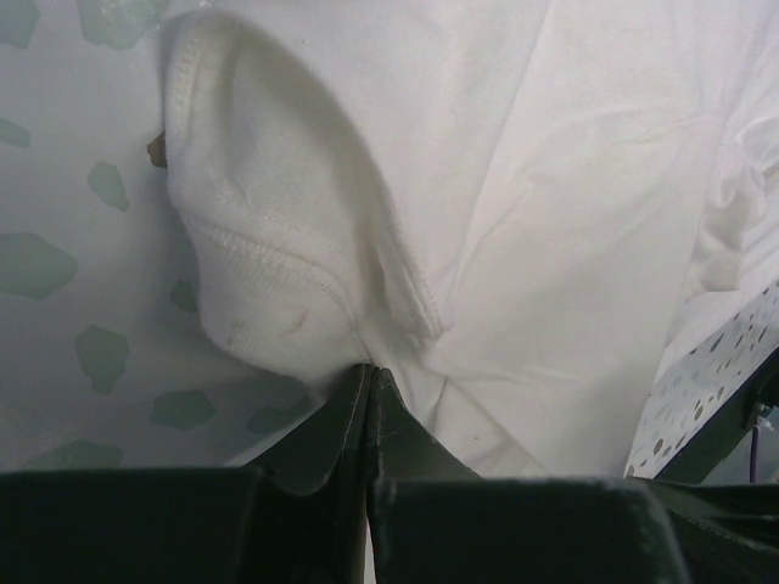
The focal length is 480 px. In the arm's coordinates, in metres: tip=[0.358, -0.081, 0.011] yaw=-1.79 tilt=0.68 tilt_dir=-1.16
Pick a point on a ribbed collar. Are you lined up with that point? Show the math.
Ribbed collar: at (262, 274)
Where the gripper would land if lowered straight down: (371, 374)
Error right in the picture ≈ -0.034 m
Error up in the picture ≈ 0.047 m
Picture right, in the arm's axes = (cos(yaw), sin(yaw)) = (cos(-1.79), sin(-1.79)) = (-0.217, -0.976)
Picture up, in the arm's axes = (-sin(yaw), cos(yaw)) = (0.976, -0.217)
Move = error right × picture right + error up × picture up = -0.034 × (-0.217, -0.976) + 0.047 × (0.976, -0.217) = (0.053, 0.023) m
New position = tip + move = (0.358, -0.081) + (0.053, 0.023) = (0.411, -0.058) m
Distance to move = √(0.053² + 0.023²) = 0.058 m
Lined up (within 0.02 m)? 0.058 ≥ 0.02, so no
